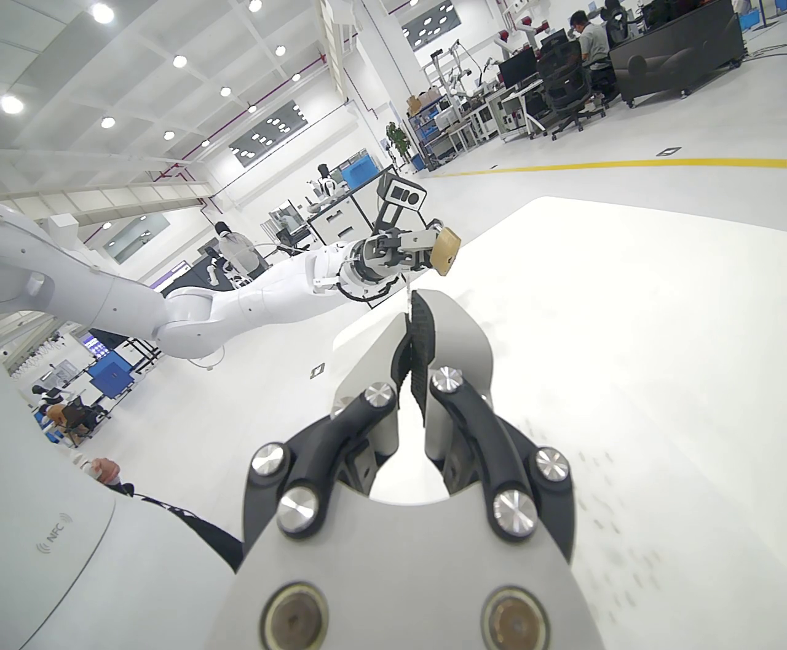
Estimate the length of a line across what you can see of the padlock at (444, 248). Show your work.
True size ≈ 4.9 cm
Opposite edges: (436, 271), (452, 231)
Size in pixels = sqrt((452 - 436)^2 + (271 - 231)^2) = 43 px
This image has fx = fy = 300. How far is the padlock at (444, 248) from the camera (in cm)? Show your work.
Depth = focal length * true size / size in pixels = 300 * 4.9 / 43 = 34.2 cm
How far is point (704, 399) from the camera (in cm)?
20.5
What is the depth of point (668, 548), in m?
0.156
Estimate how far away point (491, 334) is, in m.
0.402
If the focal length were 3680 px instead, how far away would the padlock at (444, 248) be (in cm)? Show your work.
Depth = focal length * true size / size in pixels = 3680 * 4.9 / 43 = 419.3 cm
